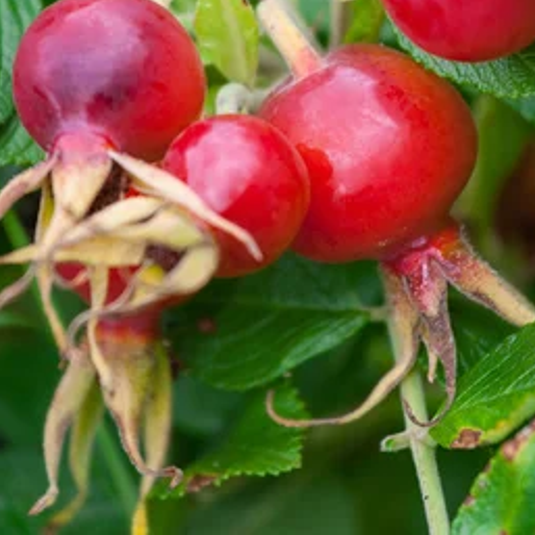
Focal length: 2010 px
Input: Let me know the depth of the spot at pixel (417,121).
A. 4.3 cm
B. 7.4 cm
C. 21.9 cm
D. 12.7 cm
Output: C
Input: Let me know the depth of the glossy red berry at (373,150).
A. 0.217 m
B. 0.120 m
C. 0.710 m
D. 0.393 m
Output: A
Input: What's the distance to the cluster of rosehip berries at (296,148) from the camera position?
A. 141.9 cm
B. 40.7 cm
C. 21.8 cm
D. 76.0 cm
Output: C
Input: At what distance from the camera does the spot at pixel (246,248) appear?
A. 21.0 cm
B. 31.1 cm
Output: A
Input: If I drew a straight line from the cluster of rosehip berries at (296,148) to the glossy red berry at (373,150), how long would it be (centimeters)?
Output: 0.9 cm
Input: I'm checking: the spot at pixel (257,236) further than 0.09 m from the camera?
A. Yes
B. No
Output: A
